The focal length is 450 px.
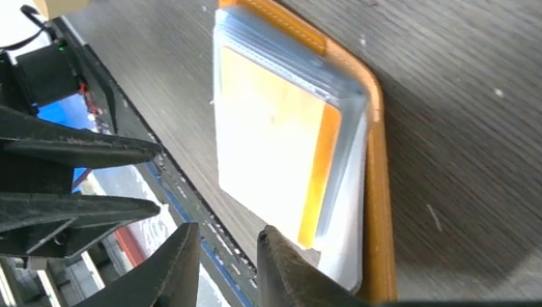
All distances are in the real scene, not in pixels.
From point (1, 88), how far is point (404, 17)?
0.46 meters

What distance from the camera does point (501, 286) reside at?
0.14 m

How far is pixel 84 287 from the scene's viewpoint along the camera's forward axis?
3.73 meters

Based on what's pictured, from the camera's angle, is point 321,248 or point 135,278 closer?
point 135,278

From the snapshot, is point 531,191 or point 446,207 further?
point 446,207

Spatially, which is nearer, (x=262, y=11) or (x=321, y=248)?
(x=262, y=11)

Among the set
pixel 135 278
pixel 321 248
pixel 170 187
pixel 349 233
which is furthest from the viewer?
pixel 170 187

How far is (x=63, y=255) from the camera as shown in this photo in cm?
22.7

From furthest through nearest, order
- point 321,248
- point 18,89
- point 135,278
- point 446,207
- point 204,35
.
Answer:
point 18,89 > point 204,35 > point 321,248 > point 446,207 > point 135,278

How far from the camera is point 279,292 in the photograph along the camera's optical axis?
0.292 feet

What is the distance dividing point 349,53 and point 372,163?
3.7 centimetres

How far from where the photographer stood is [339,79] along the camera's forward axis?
0.15 metres

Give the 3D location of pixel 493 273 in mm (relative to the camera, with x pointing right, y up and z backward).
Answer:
(67, -36, -139)

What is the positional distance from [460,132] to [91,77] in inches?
17.07

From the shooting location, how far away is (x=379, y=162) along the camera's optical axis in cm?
15.3

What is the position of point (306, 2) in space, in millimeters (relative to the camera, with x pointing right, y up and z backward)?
(12, 51, -158)

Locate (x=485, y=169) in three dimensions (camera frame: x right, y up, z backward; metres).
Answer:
(0.058, -0.005, -0.126)

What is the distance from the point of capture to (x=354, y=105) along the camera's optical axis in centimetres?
14.6

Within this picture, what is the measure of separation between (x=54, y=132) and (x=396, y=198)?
148 mm

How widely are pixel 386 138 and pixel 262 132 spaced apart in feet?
0.16

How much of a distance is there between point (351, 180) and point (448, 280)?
0.05m

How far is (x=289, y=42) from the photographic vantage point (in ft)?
0.53

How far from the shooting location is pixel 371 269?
0.571 feet
